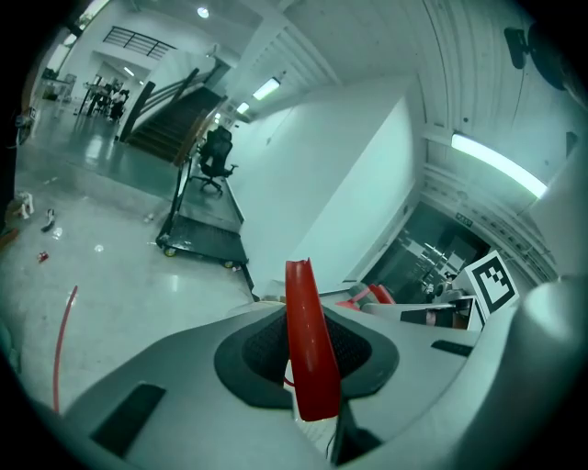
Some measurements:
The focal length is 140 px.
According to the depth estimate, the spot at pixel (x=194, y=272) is 1068 mm from the camera.
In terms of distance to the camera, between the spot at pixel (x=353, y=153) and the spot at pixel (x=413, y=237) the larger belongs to the spot at pixel (x=413, y=237).
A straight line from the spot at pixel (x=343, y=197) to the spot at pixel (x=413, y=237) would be 2708 mm long.
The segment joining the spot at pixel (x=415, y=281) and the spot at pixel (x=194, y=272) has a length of 3766 mm.
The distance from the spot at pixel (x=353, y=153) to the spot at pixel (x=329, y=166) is 222 mm.
